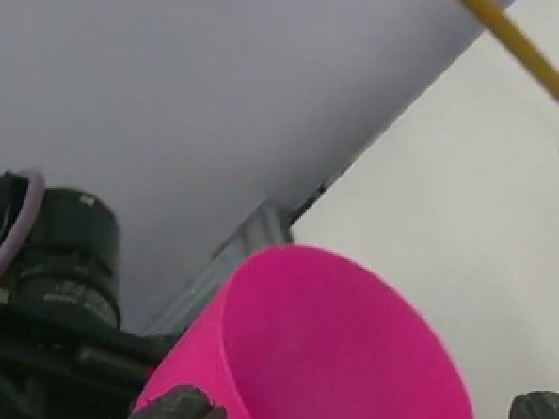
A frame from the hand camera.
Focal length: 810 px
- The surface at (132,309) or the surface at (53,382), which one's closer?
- The surface at (53,382)
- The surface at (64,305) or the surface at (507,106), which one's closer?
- The surface at (64,305)
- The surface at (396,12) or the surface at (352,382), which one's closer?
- The surface at (352,382)
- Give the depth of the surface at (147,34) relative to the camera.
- 73.9 cm
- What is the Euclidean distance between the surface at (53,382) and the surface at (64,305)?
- 4.1 cm
